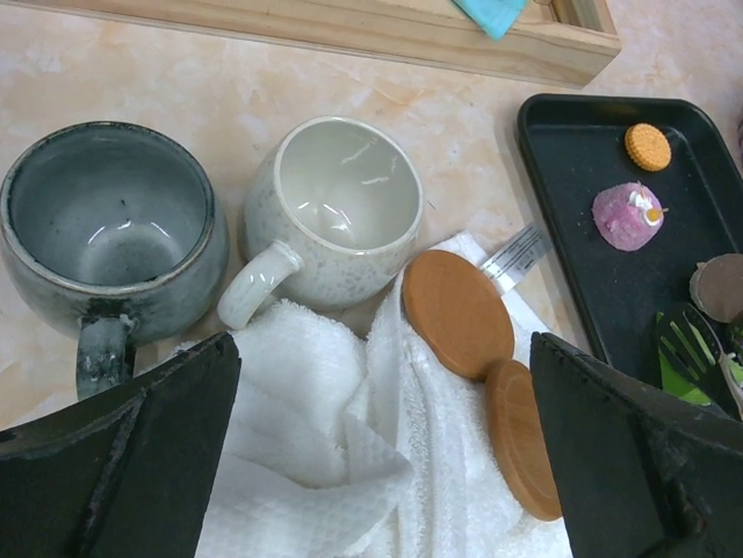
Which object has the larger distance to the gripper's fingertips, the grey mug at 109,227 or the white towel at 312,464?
The grey mug.

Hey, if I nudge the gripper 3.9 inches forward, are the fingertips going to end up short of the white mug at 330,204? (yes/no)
Yes.

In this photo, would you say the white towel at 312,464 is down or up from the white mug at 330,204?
Down.

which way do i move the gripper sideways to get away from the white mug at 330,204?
Right.

